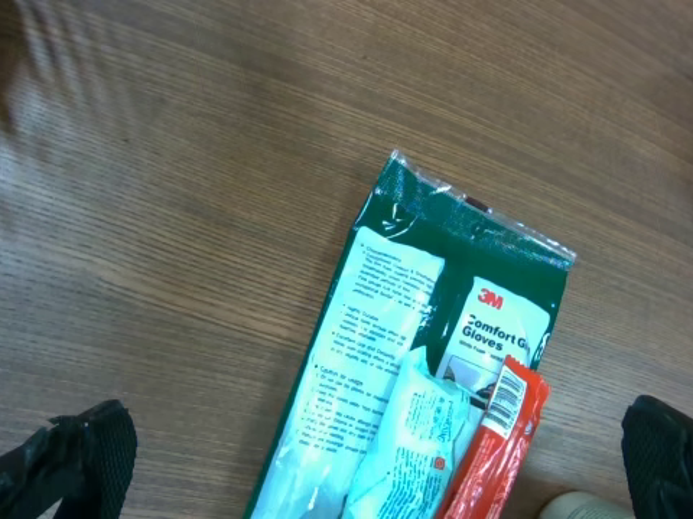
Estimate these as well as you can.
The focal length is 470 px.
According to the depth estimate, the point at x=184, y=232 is 24.1 cm from the camera.
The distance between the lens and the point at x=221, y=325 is 24.0 cm.
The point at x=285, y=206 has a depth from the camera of 25.6 cm.
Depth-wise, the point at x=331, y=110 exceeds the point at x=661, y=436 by 19.4 cm.
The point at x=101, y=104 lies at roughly 24.0 cm from the camera.
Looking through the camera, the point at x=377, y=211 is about 25.7 cm away.
